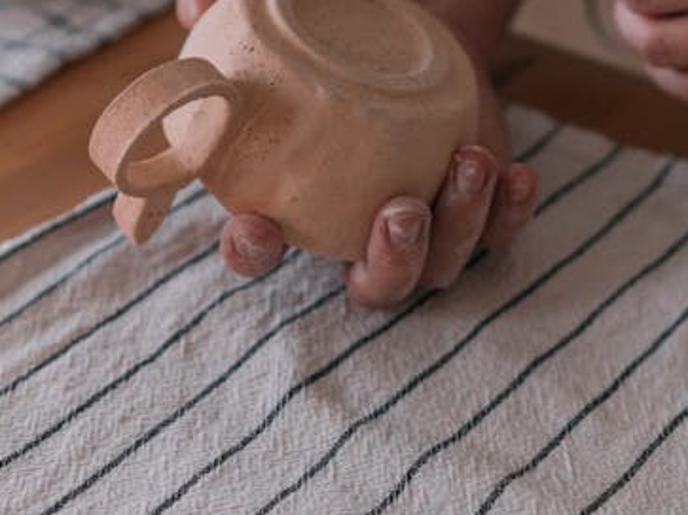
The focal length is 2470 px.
<question>distance camera the unfired clay mug
(Unit: mm) Format: JSON</question>
<answer>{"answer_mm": 756}</answer>
